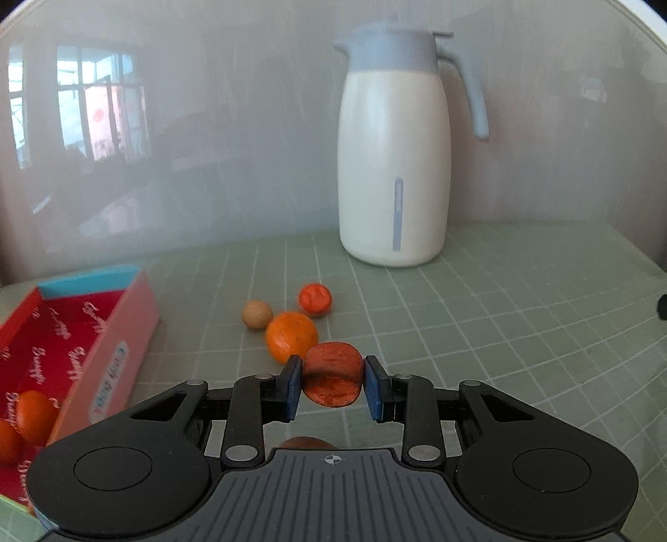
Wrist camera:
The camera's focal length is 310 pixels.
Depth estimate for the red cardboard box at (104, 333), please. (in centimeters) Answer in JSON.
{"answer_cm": 17.5}
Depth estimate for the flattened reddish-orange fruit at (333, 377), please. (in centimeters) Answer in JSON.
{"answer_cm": 12.9}
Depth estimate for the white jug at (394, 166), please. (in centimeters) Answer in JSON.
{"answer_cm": 27.8}
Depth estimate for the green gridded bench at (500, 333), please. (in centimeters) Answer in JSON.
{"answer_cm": 24.1}
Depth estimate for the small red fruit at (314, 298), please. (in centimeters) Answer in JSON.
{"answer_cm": 26.8}
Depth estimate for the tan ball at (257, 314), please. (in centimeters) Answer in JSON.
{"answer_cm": 25.4}
